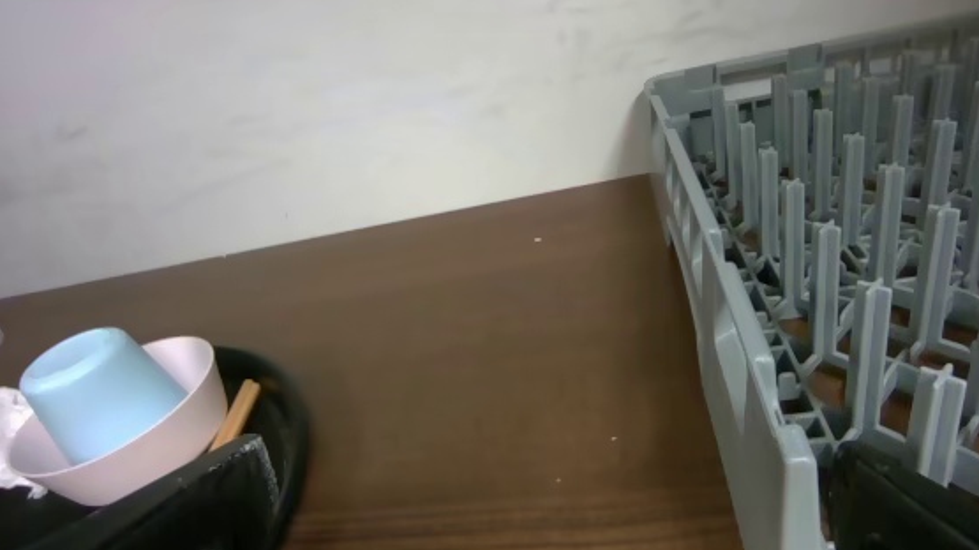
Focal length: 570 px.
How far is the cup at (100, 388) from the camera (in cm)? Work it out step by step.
Physical size ~ 7.3 cm
Edge pixels: (66, 339), (134, 438)
Size in pixels = sqrt((134 - 66)**2 + (438 - 339)**2) = 120 px
Depth = focal length * physical size / size in pixels = 570 * 7.3 / 120 = 34.7 cm
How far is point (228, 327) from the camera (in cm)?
52.0
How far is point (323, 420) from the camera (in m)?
0.38
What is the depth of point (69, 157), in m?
0.62
